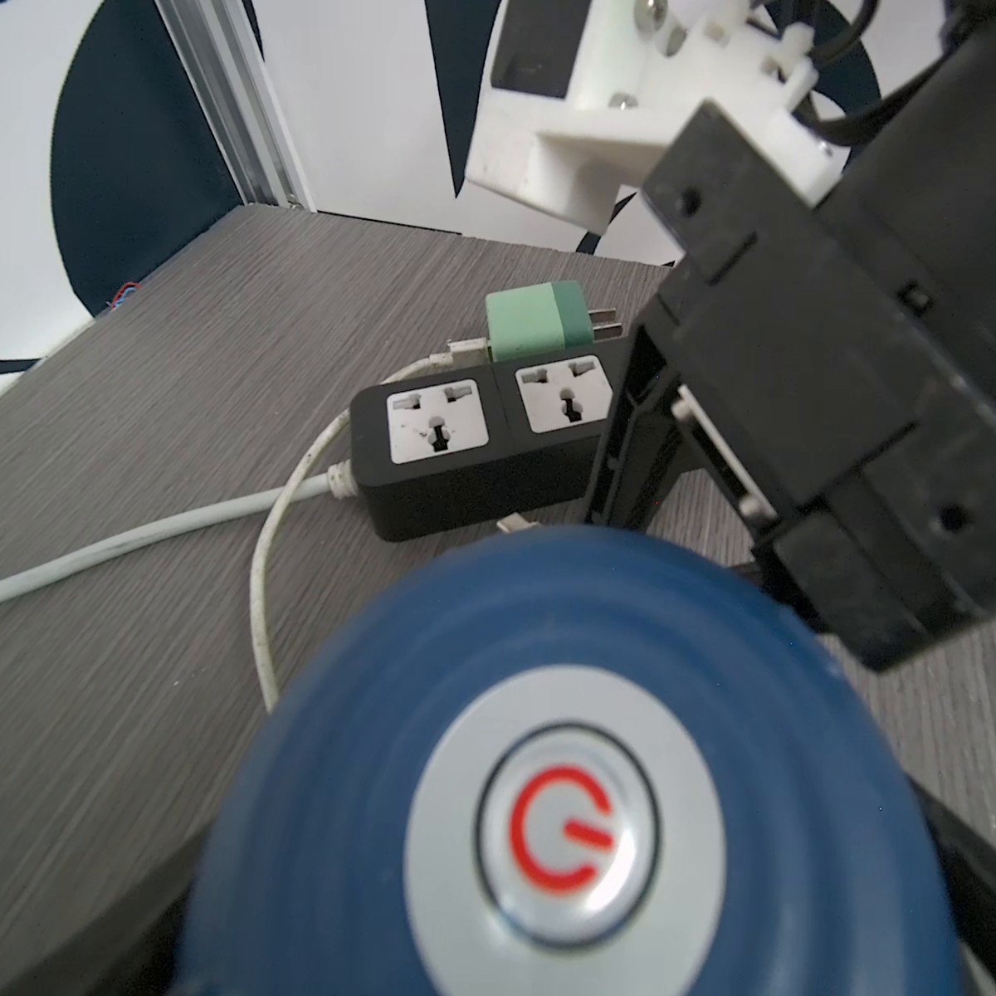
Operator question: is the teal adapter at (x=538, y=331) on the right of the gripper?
No.

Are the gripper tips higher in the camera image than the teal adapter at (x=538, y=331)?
No.

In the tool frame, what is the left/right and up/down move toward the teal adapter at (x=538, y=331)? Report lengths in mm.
left 15; up 32

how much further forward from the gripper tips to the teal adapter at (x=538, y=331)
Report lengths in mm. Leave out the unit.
182

